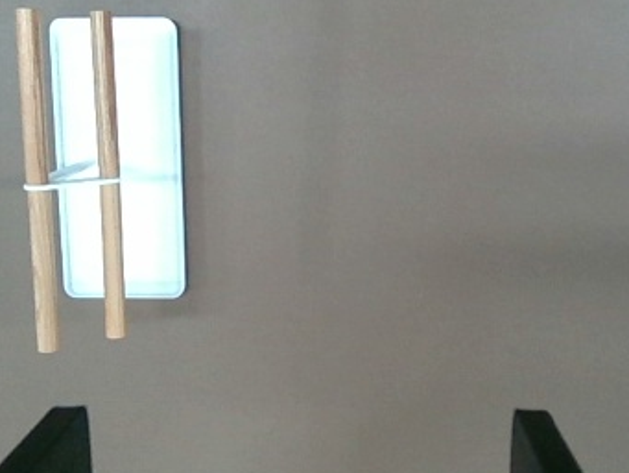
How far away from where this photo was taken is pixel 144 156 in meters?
0.62

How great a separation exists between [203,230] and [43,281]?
15.3 centimetres

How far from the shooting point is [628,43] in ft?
1.92

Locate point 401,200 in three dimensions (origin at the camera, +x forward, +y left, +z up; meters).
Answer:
(0.620, -0.076, 0.032)

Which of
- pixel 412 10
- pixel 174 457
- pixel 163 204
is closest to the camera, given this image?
pixel 412 10

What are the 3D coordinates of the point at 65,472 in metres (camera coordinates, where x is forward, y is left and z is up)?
(0.146, 0.049, -0.046)

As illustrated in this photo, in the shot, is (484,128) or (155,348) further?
(155,348)

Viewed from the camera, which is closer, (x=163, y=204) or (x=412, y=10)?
(x=412, y=10)

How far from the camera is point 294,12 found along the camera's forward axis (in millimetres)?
590

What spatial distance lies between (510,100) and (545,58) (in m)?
0.05

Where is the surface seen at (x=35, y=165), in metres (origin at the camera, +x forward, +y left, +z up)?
(0.502, 0.193, 0.050)

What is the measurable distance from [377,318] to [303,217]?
0.369 feet

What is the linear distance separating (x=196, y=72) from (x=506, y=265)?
317 millimetres

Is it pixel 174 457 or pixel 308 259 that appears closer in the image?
pixel 308 259

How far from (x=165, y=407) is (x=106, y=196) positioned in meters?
0.24

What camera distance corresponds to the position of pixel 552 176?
610 mm

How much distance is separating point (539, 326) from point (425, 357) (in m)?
0.11

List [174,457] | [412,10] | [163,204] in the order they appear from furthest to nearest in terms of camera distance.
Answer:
[174,457], [163,204], [412,10]

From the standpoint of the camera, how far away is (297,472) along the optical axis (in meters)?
0.68

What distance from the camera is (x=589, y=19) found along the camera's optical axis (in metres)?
0.58

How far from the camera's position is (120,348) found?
25.97 inches

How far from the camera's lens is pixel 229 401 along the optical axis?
66.6cm

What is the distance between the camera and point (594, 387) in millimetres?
650
